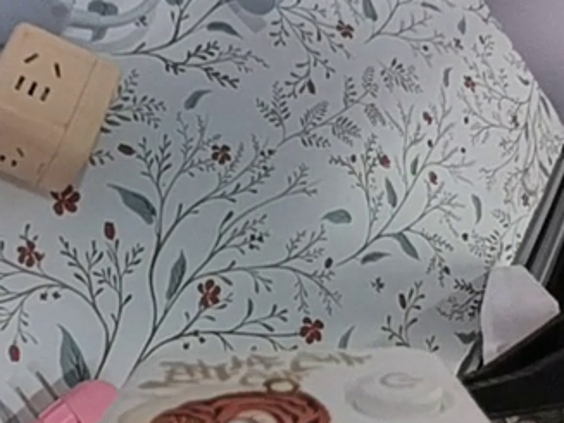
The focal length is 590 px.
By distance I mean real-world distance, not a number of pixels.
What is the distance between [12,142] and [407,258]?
0.956 ft

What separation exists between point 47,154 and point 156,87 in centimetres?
11.3

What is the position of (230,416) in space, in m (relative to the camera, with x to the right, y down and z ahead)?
(-0.007, 0.027, 0.075)

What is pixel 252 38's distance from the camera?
40.7 centimetres

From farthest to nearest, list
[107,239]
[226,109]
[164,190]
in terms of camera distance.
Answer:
[226,109] > [164,190] > [107,239]

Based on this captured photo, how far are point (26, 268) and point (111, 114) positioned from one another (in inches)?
4.03

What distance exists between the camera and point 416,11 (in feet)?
1.784

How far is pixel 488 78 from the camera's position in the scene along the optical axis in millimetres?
587

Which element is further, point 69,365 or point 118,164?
point 118,164

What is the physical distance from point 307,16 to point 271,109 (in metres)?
0.104

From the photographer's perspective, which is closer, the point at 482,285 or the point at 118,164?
the point at 118,164

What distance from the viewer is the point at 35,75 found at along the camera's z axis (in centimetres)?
24.7

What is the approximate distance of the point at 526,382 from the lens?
0.418 ft

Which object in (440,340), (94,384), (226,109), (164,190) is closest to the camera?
(94,384)

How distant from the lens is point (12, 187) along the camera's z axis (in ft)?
0.926

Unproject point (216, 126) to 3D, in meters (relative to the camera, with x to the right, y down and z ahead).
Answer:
(-0.041, -0.053, 0.367)

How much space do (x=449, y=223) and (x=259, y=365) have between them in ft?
1.322

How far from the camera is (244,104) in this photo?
0.384 meters

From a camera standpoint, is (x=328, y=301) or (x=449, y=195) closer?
(x=328, y=301)

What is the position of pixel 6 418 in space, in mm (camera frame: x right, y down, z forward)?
(-132, 95, 245)

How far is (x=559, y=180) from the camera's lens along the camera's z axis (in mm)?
637

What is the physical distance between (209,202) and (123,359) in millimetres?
107

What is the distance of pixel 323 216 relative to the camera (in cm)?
39.5
